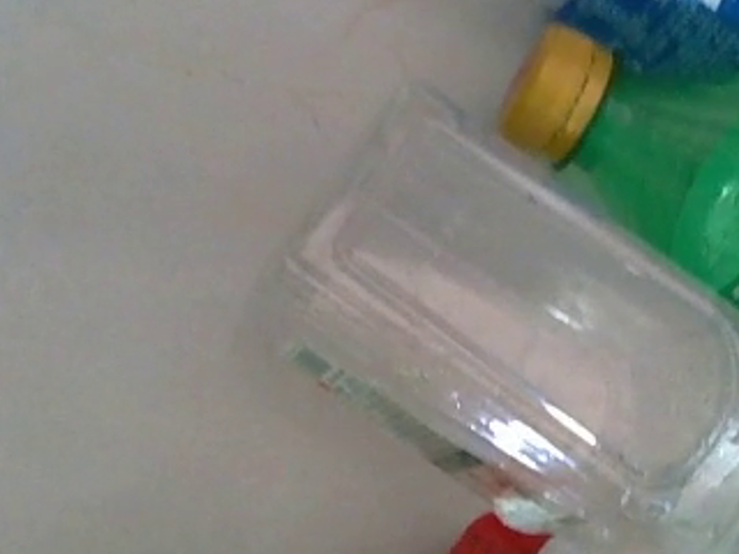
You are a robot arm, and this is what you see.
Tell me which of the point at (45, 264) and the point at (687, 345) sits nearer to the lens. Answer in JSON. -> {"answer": "point at (687, 345)"}
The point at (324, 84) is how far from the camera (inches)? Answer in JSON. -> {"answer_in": 9.3}
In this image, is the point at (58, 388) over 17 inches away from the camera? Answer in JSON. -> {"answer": false}
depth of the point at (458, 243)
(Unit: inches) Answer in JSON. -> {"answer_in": 6.7}
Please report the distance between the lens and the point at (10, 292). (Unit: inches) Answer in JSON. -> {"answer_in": 8.2}
